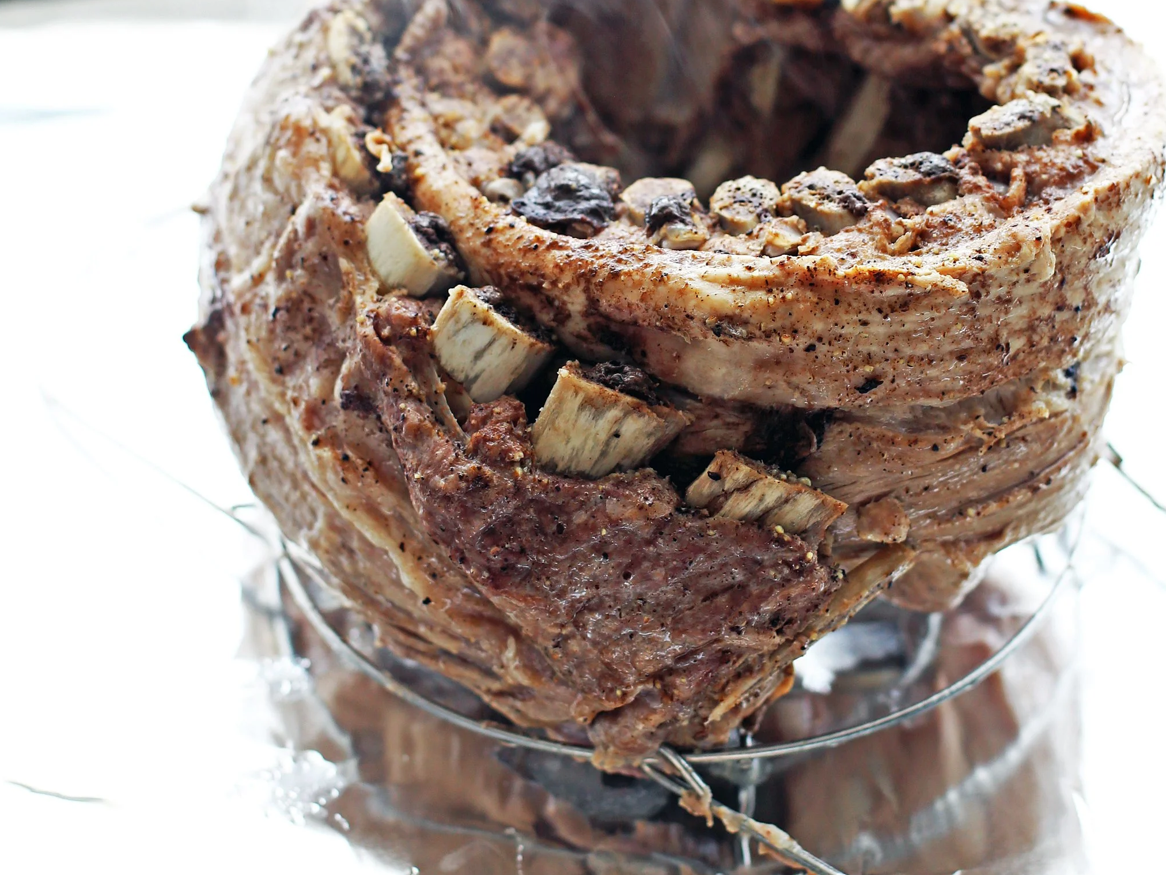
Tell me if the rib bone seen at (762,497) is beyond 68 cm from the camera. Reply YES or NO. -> NO
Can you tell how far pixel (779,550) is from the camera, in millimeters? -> approximately 332 mm
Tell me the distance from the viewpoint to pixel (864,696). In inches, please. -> approximately 15.4 in
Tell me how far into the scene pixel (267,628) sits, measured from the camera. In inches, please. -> approximately 16.1 in
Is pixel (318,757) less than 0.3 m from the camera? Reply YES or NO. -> NO
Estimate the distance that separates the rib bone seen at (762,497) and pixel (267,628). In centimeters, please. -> approximately 11.9 cm
